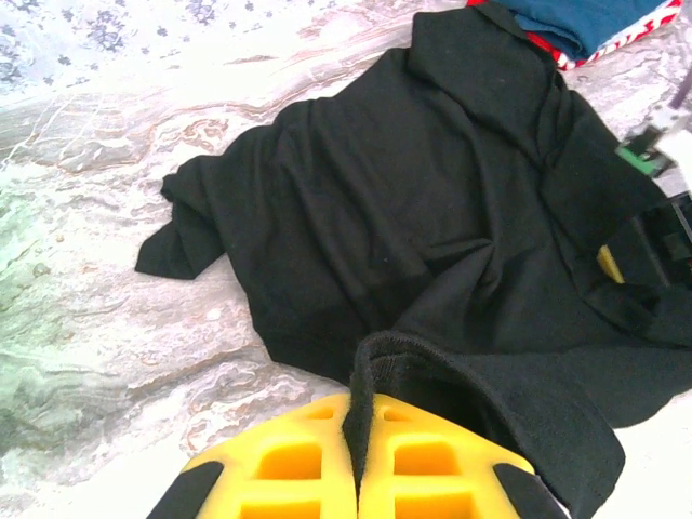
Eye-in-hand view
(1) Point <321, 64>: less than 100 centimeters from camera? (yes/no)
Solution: yes
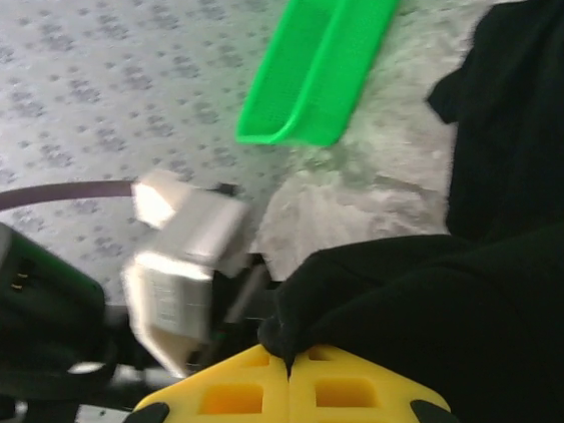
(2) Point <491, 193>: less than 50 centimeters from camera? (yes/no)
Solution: yes
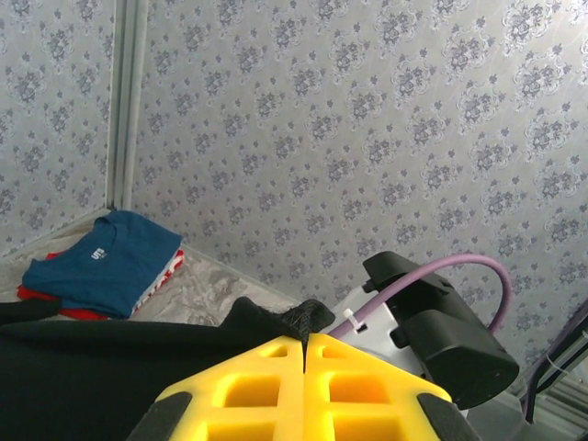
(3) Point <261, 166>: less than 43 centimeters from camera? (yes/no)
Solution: no
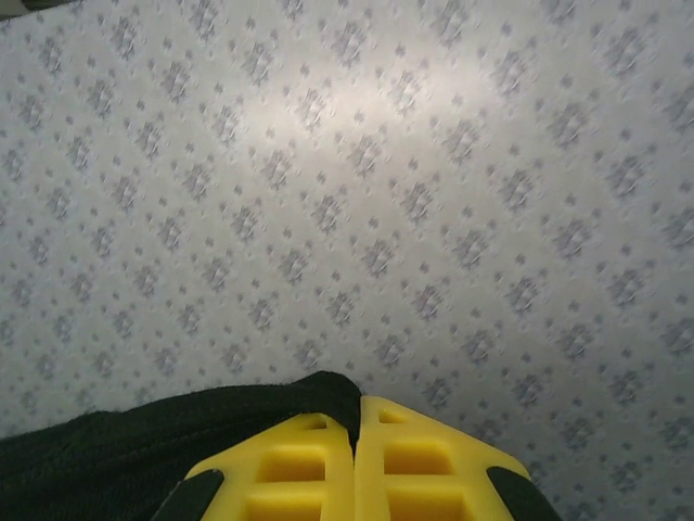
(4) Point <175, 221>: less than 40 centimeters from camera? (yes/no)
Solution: no
